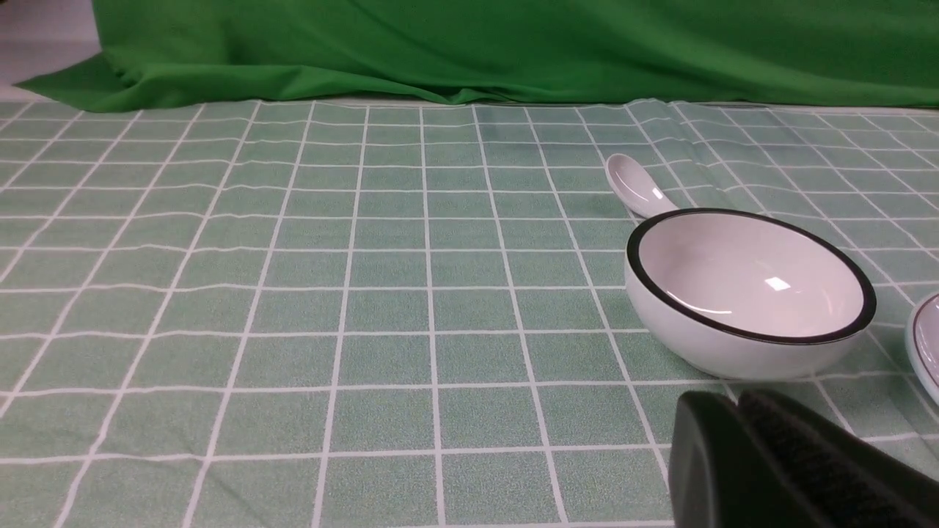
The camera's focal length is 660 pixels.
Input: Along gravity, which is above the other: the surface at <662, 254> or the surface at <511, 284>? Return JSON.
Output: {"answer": "surface at <662, 254>"}
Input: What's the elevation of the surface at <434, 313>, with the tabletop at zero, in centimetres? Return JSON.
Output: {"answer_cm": 0.0}
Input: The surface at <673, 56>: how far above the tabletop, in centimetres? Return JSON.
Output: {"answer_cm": 4.2}
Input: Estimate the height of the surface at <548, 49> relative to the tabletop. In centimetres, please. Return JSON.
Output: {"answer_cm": 4.3}
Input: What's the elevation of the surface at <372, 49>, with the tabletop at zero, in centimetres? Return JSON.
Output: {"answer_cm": 3.8}
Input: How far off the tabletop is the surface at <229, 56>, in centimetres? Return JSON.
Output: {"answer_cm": 2.4}
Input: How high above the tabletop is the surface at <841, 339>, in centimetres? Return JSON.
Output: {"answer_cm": 5.5}
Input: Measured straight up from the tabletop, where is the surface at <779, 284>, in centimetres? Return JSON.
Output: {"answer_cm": 3.2}
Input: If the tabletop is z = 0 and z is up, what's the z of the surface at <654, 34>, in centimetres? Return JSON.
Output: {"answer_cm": 6.0}
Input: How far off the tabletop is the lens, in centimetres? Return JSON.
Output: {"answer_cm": 23.5}
